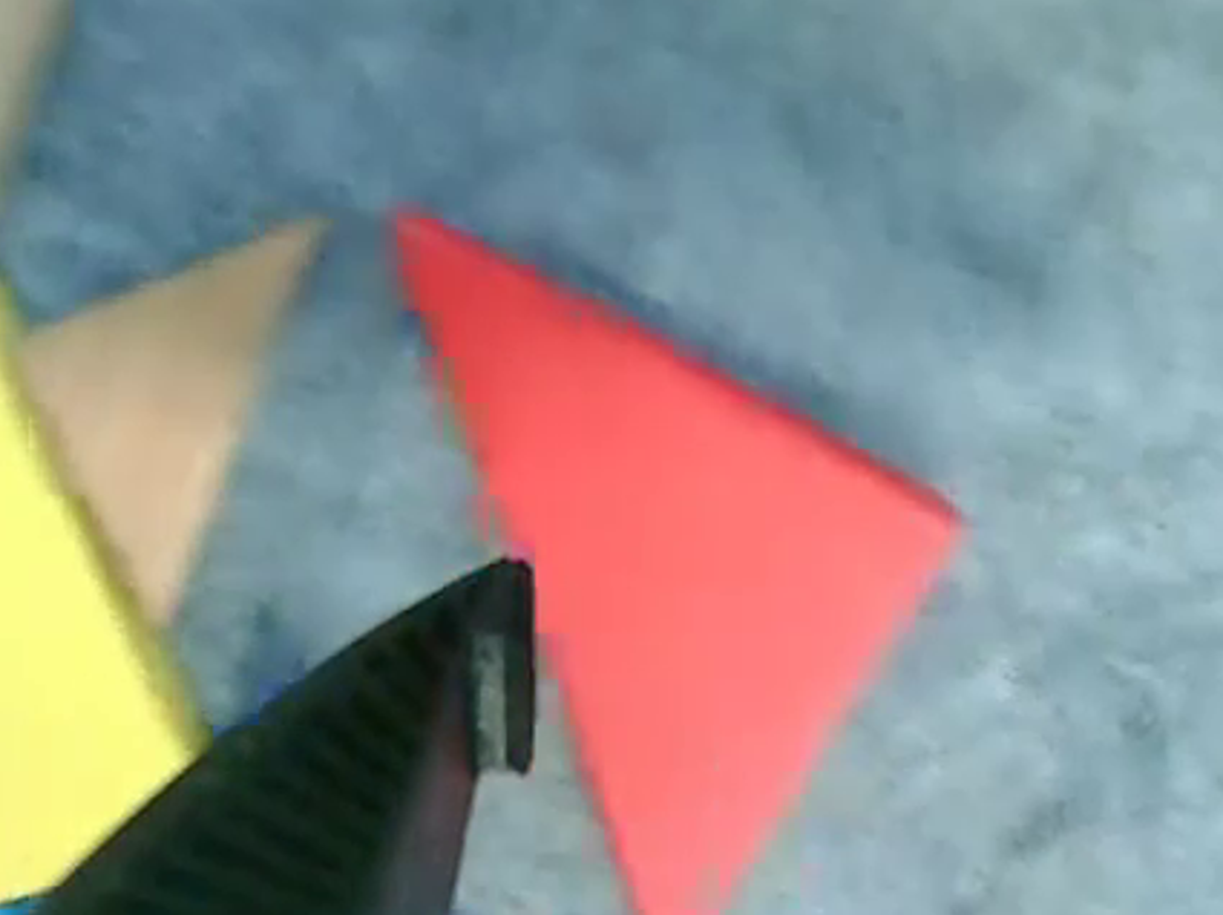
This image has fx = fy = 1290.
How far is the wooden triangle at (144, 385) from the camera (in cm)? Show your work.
Actual span: about 2.3 cm
Edge pixels: (26, 339), (243, 424)
Span in the image = sqrt((243 - 26)^2 + (424 - 339)^2) = 233 px
Depth = focal length * actual span / span in the image = 1290 * 2.3 / 233 = 12.7 cm
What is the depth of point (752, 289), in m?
0.144
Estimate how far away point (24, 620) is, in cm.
14.2
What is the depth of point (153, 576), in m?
0.142
